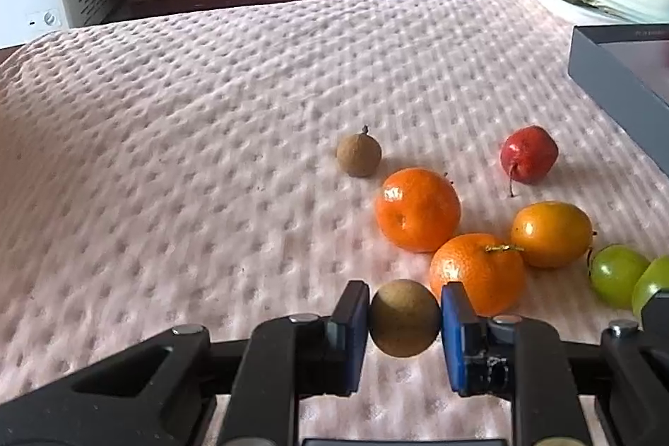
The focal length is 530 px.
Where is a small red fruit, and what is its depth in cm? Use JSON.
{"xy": [529, 153], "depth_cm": 28.6}
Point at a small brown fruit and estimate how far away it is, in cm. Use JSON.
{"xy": [357, 153], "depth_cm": 29.4}
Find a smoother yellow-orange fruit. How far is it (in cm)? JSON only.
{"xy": [551, 235], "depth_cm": 23.4}
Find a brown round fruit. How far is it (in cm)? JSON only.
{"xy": [405, 318], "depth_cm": 13.9}
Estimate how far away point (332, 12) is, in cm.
50.4
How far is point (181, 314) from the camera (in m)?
0.219
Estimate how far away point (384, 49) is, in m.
0.438
